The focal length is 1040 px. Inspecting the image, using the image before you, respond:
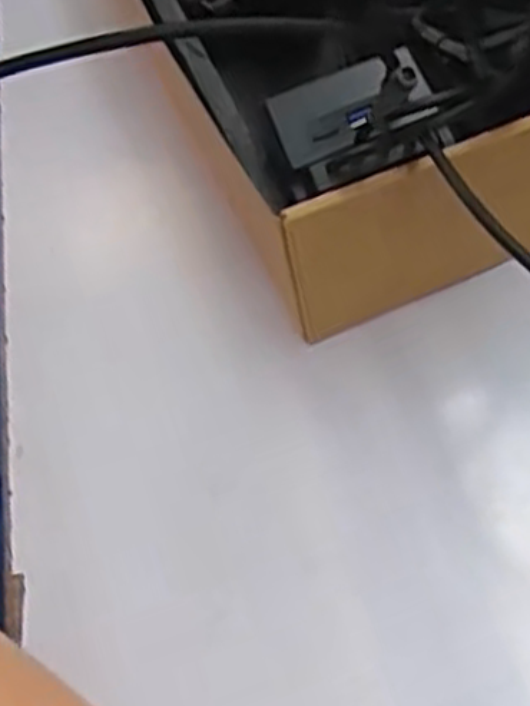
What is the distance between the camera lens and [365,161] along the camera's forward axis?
41.2cm

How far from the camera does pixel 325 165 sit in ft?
1.394

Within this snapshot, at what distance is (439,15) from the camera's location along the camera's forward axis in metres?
0.508

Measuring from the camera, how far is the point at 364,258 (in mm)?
448

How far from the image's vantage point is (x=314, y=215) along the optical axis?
0.416 meters

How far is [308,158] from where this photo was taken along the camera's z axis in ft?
1.392
